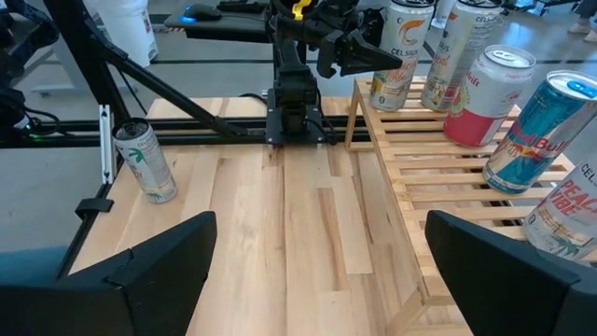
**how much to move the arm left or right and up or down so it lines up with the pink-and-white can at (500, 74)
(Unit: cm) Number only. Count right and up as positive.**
(+22.1, +3.8)

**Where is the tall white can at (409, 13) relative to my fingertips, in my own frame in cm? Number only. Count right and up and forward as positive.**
(+12.8, +10.6, +31.9)

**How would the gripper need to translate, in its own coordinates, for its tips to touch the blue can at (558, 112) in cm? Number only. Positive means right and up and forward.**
(+23.6, +0.7, +18.7)

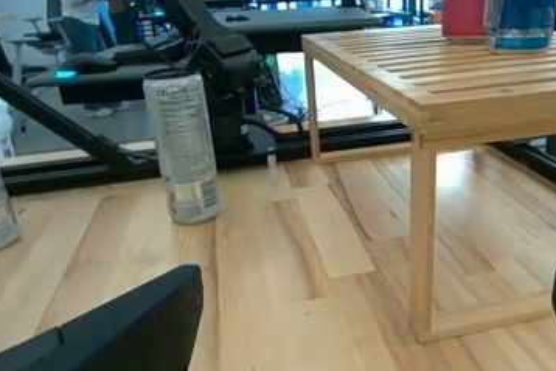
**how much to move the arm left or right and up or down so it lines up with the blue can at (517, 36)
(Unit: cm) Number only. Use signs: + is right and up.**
(+13.5, +3.4)

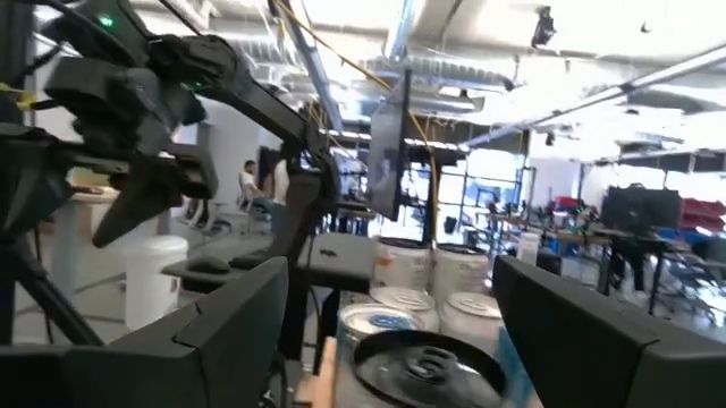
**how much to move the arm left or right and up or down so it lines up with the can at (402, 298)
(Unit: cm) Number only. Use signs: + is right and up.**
(+2.6, -13.4)

